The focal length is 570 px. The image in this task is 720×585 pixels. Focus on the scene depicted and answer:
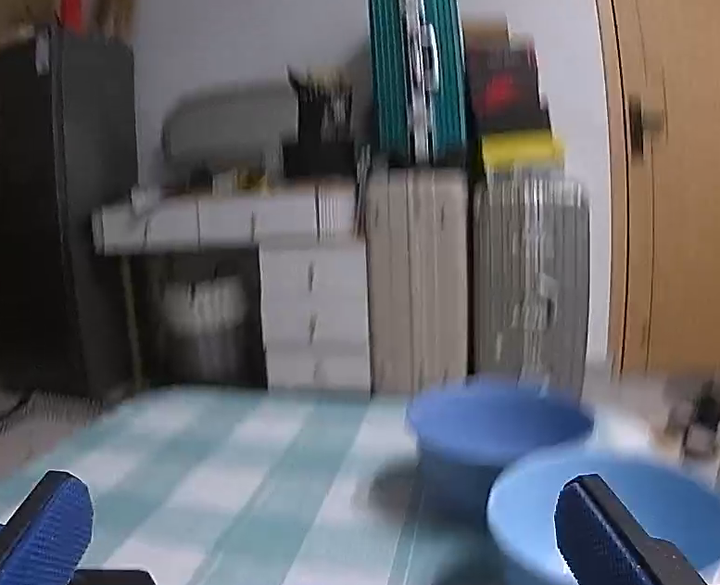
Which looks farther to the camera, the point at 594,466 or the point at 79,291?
the point at 79,291

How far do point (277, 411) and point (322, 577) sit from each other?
34.5cm

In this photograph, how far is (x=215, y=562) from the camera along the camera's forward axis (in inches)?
15.62

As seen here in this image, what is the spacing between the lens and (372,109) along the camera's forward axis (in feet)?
5.823

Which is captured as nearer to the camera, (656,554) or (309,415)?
(656,554)

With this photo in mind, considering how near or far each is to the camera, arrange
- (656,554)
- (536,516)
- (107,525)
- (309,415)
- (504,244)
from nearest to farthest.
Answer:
(656,554) < (536,516) < (107,525) < (309,415) < (504,244)

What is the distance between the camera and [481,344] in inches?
64.13

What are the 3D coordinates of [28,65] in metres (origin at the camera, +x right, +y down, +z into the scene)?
(-1.194, -0.853, 1.706)

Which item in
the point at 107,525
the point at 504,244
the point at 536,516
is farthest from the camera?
the point at 504,244

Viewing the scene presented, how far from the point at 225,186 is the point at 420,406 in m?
1.424

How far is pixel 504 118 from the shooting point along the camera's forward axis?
163.9 centimetres

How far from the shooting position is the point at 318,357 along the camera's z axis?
1.743 m

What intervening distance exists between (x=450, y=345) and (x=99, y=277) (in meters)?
1.292

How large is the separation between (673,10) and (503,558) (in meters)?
2.214

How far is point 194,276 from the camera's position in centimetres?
224.3

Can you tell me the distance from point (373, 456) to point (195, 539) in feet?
0.720

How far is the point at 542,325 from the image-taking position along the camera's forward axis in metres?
1.559

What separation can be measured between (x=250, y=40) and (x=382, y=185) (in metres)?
0.970

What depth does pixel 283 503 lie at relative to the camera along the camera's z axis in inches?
19.19

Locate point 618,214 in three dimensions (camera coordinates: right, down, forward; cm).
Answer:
(95.3, -29.3, 193.3)

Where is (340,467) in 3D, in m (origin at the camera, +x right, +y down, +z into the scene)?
(-0.019, 0.178, 0.559)

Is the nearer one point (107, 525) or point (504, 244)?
point (107, 525)

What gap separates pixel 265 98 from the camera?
203.3 cm
